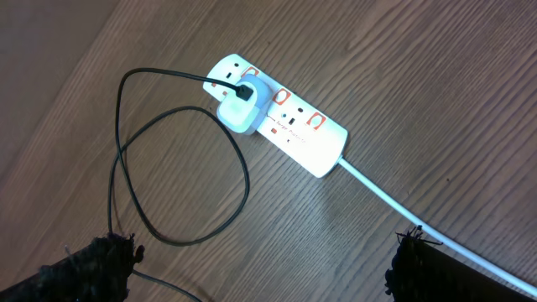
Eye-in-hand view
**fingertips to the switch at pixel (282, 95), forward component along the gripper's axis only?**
268 mm.

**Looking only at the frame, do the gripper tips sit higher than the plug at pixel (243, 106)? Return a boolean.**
False.

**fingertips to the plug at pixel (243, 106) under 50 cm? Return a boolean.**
True

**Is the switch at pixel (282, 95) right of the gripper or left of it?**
Right.

